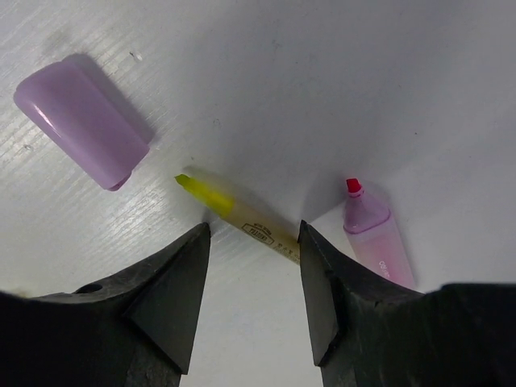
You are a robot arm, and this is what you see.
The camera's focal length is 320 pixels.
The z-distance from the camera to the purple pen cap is 101 mm.
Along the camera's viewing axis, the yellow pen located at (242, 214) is 142 mm out.
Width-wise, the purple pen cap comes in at 22 mm.
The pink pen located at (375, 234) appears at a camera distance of 148 mm.
